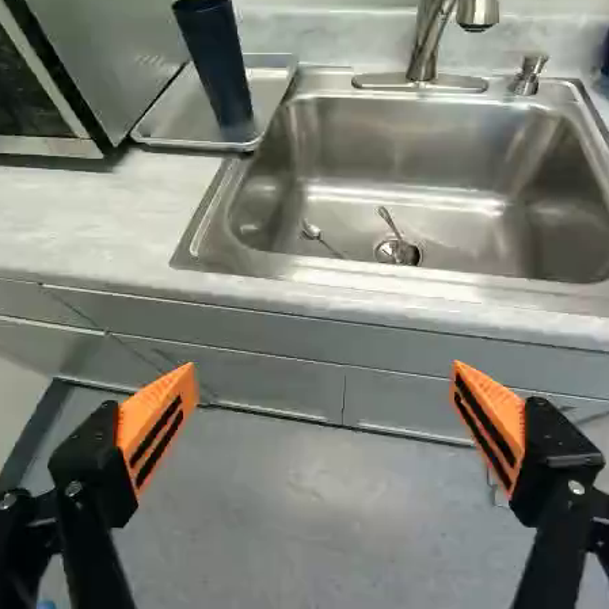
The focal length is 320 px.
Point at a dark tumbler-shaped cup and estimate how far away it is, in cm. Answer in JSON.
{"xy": [204, 12], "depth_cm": 44.2}
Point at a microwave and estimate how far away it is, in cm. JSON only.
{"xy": [16, 56], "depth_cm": 38.1}
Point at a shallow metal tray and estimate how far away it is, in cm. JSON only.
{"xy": [179, 120], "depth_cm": 61.0}
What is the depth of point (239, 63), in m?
0.52
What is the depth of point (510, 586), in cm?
90.5
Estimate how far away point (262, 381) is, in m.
0.76
